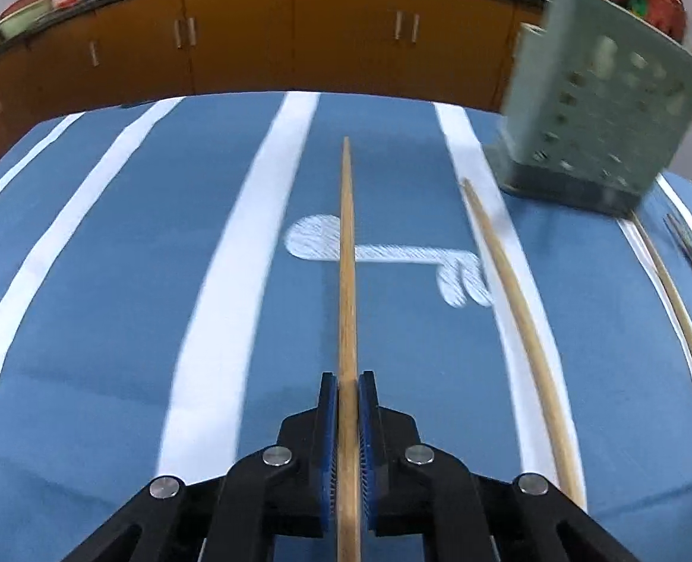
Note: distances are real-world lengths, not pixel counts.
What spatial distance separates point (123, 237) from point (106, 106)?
1.460m

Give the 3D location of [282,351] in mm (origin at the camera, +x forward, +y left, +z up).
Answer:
(139, 25, -27)

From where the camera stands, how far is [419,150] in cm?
24.4

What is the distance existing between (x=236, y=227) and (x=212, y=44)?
4.042 feet

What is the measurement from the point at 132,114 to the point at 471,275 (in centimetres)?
32.2

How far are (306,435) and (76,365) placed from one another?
4.51 inches

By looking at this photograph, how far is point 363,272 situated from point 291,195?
0.223 feet

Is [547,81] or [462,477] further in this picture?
[547,81]

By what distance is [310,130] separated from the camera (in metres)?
0.253

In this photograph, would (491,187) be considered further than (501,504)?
Yes

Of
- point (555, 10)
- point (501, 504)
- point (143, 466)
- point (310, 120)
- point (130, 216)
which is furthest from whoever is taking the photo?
point (310, 120)

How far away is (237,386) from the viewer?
128mm

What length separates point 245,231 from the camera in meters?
0.182

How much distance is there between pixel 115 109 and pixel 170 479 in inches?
14.64

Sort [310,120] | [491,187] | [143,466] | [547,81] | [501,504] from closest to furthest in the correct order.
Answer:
1. [501,504]
2. [143,466]
3. [547,81]
4. [491,187]
5. [310,120]

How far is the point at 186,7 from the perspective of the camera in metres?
0.899

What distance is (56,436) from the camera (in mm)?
103

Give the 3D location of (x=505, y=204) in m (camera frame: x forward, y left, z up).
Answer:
(0.213, -0.100, 0.049)

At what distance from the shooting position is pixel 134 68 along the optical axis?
103.9cm

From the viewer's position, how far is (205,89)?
1163mm

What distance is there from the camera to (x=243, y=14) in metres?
0.956

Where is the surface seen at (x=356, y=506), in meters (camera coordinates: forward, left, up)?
(0.099, -0.003, -0.070)

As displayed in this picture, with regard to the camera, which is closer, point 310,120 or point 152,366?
point 152,366
